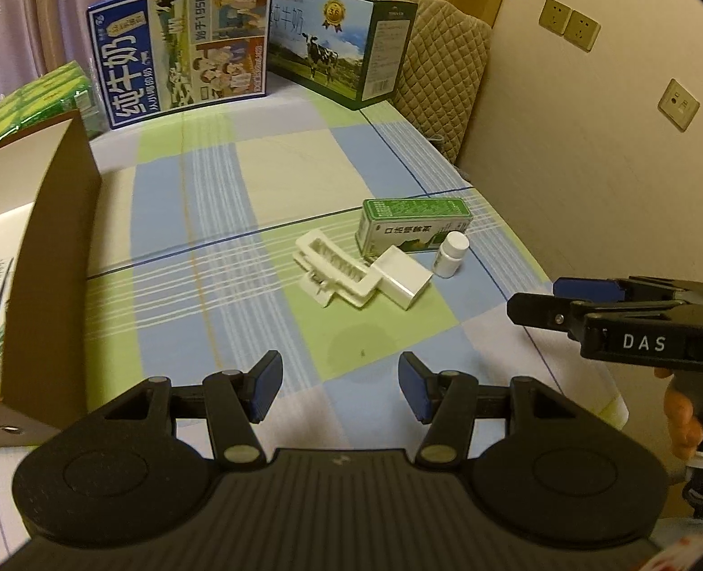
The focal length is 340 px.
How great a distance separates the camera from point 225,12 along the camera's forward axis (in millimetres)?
342

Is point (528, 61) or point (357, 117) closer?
point (357, 117)

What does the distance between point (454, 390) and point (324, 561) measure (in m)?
0.061

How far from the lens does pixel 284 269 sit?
0.327 metres

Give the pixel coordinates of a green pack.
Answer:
[38,98]

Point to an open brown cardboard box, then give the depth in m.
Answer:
(57, 260), 0.210 m

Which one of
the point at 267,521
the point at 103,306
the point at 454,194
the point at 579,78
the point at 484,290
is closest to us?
the point at 267,521

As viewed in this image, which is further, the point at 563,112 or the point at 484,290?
the point at 563,112

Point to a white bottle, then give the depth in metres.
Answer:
[451, 253], 0.323 metres

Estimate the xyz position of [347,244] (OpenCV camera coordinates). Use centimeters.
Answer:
(-0.4, -4.4, 35.8)

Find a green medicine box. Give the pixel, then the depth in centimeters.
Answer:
(415, 224), 32.4 centimeters

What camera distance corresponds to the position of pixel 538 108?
27.99 inches

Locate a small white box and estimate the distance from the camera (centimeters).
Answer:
(406, 278), 31.2 centimeters

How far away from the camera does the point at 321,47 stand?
1.510 feet

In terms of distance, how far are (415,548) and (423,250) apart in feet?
1.123

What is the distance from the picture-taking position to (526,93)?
72.1cm

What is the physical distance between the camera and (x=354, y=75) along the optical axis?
0.464m

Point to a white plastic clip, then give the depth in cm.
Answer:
(334, 271), 30.1 cm

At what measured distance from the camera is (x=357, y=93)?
48.9 centimetres

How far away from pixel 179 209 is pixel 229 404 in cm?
33.7

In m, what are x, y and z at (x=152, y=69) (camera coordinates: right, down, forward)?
(-0.300, -0.326, 0.363)

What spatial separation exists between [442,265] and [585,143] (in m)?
0.669

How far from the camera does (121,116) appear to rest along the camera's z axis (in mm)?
399
